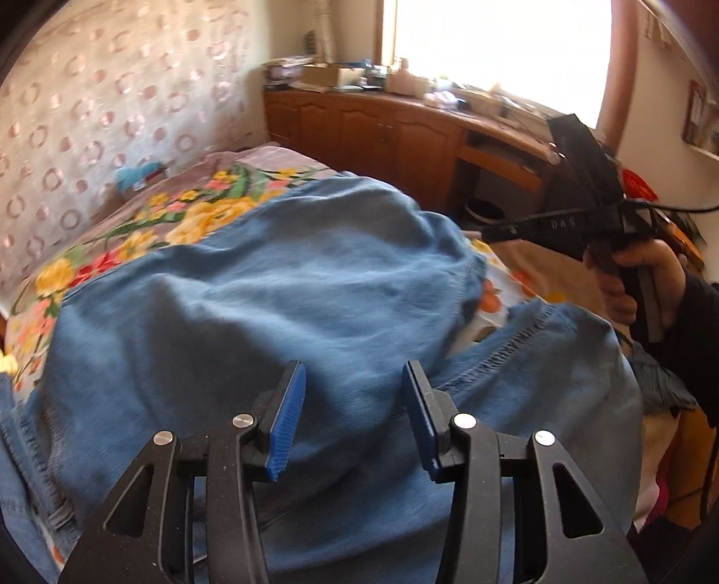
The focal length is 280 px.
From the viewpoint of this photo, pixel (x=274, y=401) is 8.6cm away.
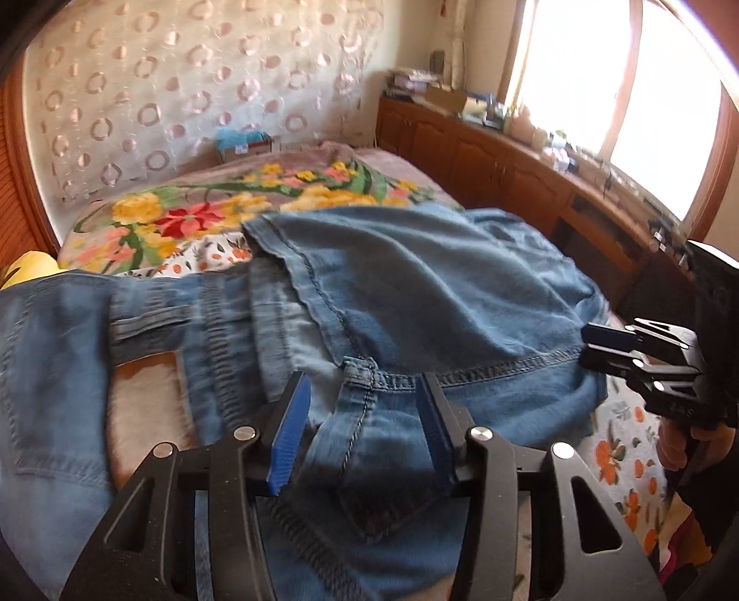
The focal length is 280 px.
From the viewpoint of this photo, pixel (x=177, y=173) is 132.7cm away.
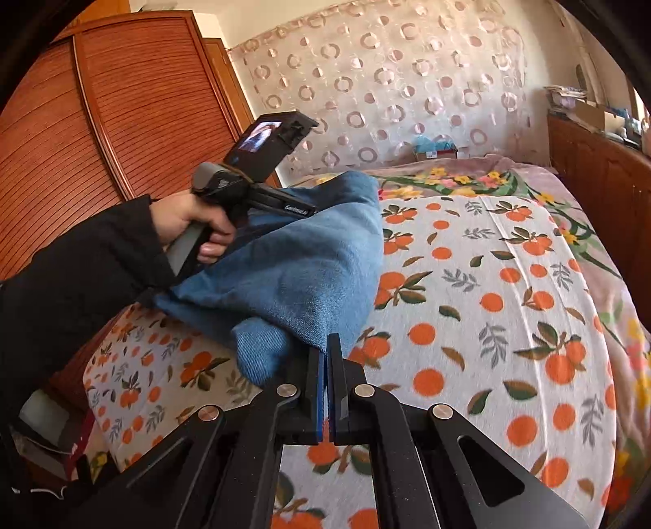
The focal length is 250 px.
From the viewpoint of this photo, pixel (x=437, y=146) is 151.8cm away.
